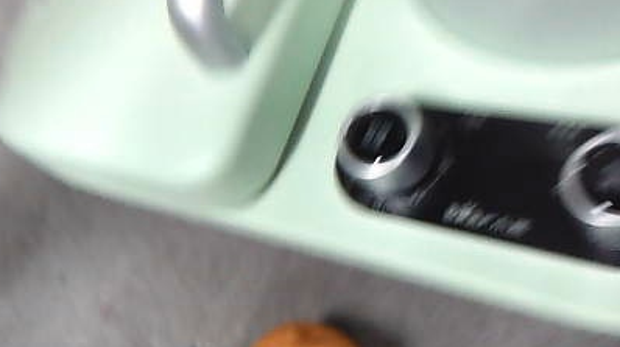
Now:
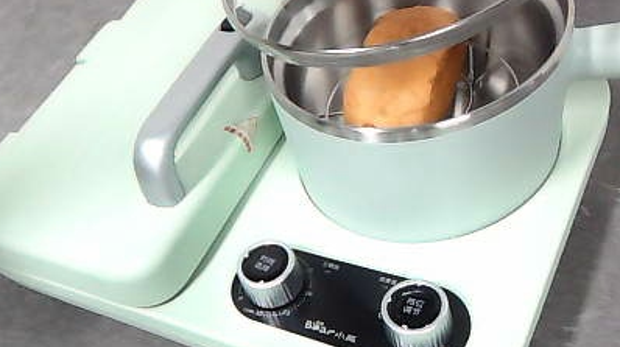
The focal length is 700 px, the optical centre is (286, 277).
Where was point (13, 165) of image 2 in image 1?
[38, 37]
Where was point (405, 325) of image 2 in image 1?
[609, 204]
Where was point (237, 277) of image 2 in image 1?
[342, 156]
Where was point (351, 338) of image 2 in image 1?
[519, 226]
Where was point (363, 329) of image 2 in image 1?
[537, 210]
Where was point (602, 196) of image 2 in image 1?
out of view
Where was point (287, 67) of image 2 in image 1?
out of view
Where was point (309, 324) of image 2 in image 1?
[452, 210]
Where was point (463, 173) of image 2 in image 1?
out of view
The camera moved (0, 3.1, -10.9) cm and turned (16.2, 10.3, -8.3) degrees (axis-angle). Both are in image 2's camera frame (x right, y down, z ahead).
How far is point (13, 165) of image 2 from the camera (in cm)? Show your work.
Same point in image 1: (38, 37)
Lens distortion: small
Corrected for the turn = (38, 37) rotated by (-16.2, -10.3, 8.3) degrees = (-69, 191)
Parallax in x = -69 − 13 = -82 px
Pixels from centre = -69 − 286 = -355 px
Depth = (focal length × move right − pixels from centre × move ahead) / parallax = (700 × 0 − (-355) × (-10.9)) / (-82) = (0 − 3869.5) / (-82) = -3869.5 / (-82) = 47.2 cm
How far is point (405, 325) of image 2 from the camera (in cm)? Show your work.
Same point in image 1: (609, 204)
Lens distortion: small
Corrected for the turn = (609, 204) rotated by (-16.2, -10.3, 8.3) degrees = (464, 439)
Parallax in y = 439 − 325 = 114 px
Pixels from centre = 439 − 277 = 162 px
Depth = (focal length × move down − pixels from centre × move ahead) / parallax = (700 × 3.1 − 162 × (-10.9)) / 114 = (2170 − (-1765.8)) / 114 = 3935.8 / 114 = 34.5 cm
